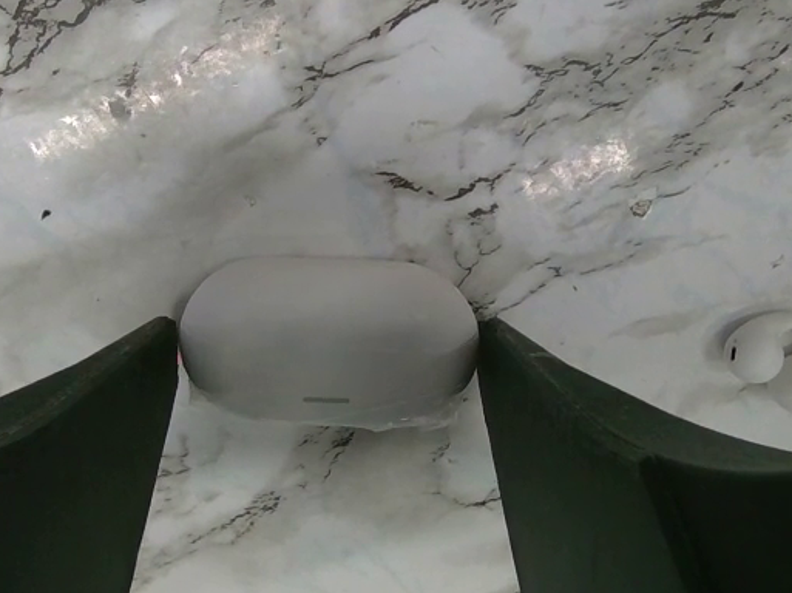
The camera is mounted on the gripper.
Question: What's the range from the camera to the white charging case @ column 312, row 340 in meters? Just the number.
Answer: 0.134

